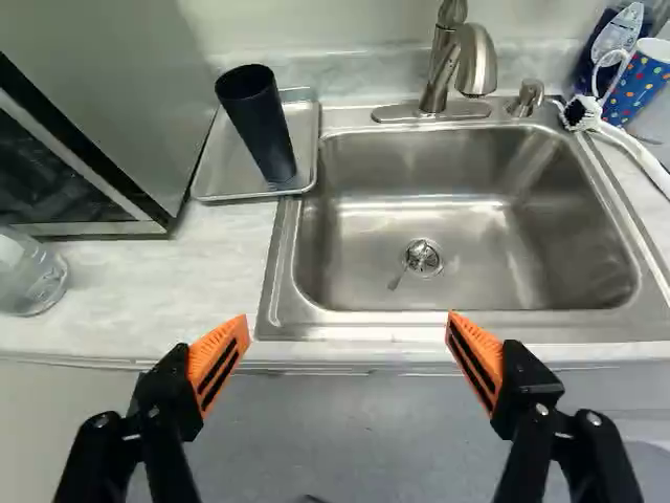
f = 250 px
How far from the camera would you say the spot at (599, 91) is?
a. 19.3 inches b. 8.9 inches c. 13.1 inches
=> a
What is the Euclidean distance between the spot at (579, 314) and the spot at (599, 91)?
a. 19.0 inches b. 41.1 inches
=> a
i need the depth for the spot at (384, 433)
a. 118.9 inches b. 39.5 inches c. 82.3 inches d. 57.0 inches
=> b
I'd like to know the distance between the spot at (220, 80) and the spot at (248, 486).
a. 24.5 inches b. 50.4 inches c. 103.6 inches
=> b
Please report the distance between the lens and the spot at (298, 212).
a. 10.8 inches b. 18.1 inches
=> b
The spot at (579, 314) — depth?
a. 13.8 inches b. 30.1 inches
=> a
Estimate the distance from the camera to the spot at (433, 212).
a. 16.6 inches b. 45.2 inches c. 10.1 inches d. 27.4 inches
=> d
